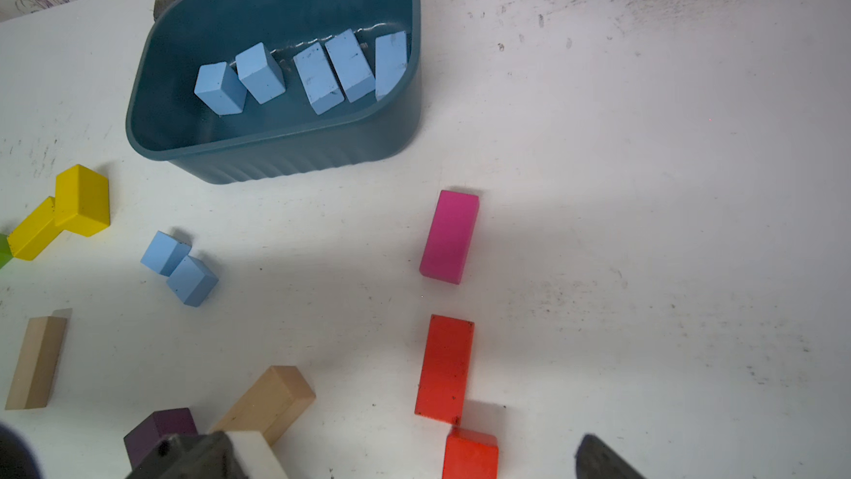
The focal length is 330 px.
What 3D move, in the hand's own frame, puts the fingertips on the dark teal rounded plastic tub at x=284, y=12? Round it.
Left: 12 centimetres / up: 15 centimetres / forward: 31 centimetres

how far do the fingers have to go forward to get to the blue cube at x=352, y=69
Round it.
27 centimetres

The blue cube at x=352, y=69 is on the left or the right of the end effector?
Left

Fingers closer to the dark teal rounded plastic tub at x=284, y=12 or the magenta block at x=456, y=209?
The magenta block

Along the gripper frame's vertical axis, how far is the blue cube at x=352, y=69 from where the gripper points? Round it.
Up: 10 centimetres

